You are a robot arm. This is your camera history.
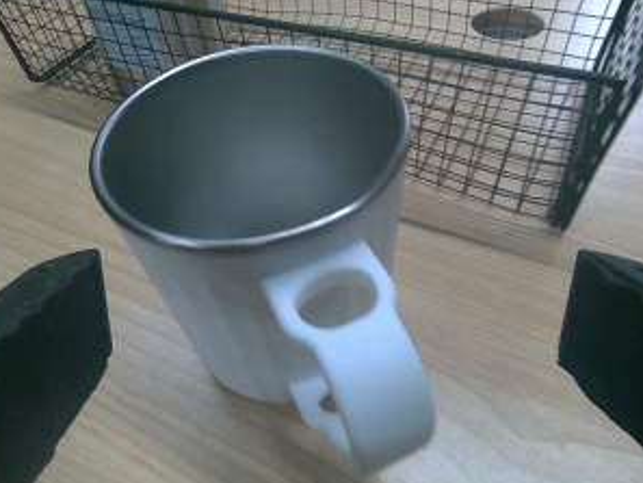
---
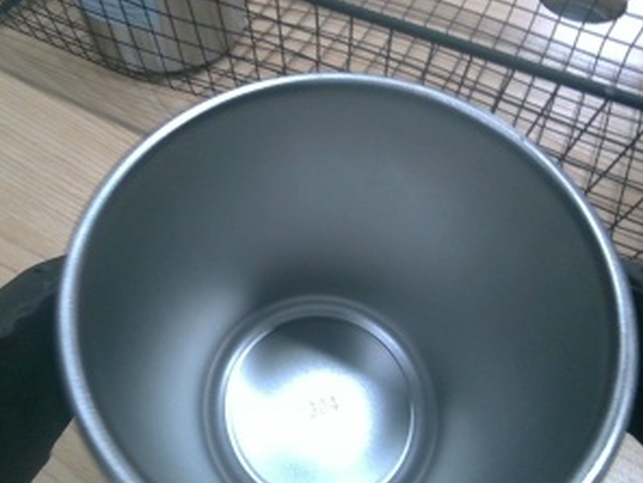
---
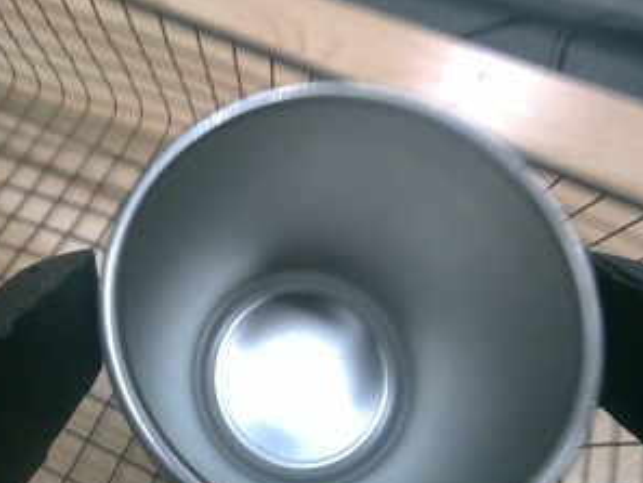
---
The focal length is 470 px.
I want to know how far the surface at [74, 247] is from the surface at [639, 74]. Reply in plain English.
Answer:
From the surface at [74, 247] to the surface at [639, 74] it is 146.2 centimeters.
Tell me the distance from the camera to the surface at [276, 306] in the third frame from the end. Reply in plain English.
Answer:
The distance between the lens and the surface at [276, 306] in the third frame from the end is 10.2 centimeters.
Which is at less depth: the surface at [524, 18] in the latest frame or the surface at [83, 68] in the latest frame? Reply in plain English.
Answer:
Looking at the surface at [524, 18] in the latest frame and the surface at [83, 68] in the latest frame, what sits nearer the lens is the surface at [83, 68] in the latest frame.
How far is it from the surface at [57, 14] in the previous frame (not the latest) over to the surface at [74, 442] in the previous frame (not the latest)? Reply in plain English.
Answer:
The estimated distance from the surface at [74, 442] in the previous frame (not the latest) to the surface at [57, 14] in the previous frame (not the latest) is 24.7 centimeters.
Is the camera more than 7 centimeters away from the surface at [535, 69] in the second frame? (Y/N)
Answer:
Y.
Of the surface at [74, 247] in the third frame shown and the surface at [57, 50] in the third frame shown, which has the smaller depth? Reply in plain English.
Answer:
Comparing the surface at [74, 247] in the third frame shown and the surface at [57, 50] in the third frame shown, the smaller distance from the camera belongs to the surface at [74, 247] in the third frame shown.
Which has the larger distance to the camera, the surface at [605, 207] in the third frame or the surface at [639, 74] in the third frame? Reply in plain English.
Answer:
Of the surface at [605, 207] in the third frame and the surface at [639, 74] in the third frame, the one sitting further away is the surface at [639, 74] in the third frame.
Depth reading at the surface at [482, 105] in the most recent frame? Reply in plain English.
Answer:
The distance between the lens and the surface at [482, 105] in the most recent frame is 24.3 centimeters.
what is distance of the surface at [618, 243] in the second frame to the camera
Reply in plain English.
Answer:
Judging by eye, the surface at [618, 243] in the second frame is 19.8 centimeters from the camera.
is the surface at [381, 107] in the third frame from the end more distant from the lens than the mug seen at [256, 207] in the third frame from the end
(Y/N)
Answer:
N.
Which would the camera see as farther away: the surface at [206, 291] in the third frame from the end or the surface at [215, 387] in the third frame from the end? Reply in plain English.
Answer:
Looking at the surface at [206, 291] in the third frame from the end and the surface at [215, 387] in the third frame from the end, the one further back is the surface at [215, 387] in the third frame from the end.
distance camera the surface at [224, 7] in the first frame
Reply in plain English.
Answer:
The surface at [224, 7] in the first frame has a depth from the camera of 30.2 centimeters.
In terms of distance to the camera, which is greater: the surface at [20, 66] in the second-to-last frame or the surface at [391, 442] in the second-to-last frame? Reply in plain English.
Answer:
Between the surface at [20, 66] in the second-to-last frame and the surface at [391, 442] in the second-to-last frame, the object deeper in the scene is the surface at [20, 66] in the second-to-last frame.
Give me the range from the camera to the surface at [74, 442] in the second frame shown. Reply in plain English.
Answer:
The distance between the lens and the surface at [74, 442] in the second frame shown is 14.9 centimeters.
